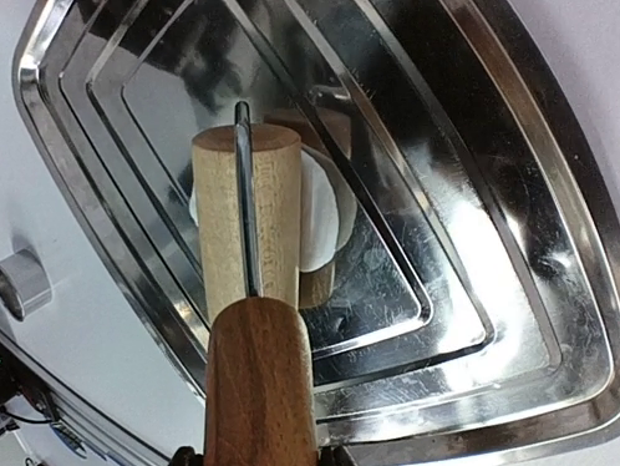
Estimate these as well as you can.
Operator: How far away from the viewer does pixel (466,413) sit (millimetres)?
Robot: 188 millimetres.
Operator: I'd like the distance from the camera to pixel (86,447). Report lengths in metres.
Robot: 0.451 metres.
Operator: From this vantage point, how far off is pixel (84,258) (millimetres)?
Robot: 289 millimetres.
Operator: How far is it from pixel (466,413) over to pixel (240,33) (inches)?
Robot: 8.0 inches.
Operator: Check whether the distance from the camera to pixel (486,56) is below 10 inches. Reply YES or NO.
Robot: YES.
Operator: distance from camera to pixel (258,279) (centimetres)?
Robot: 13.9 centimetres.
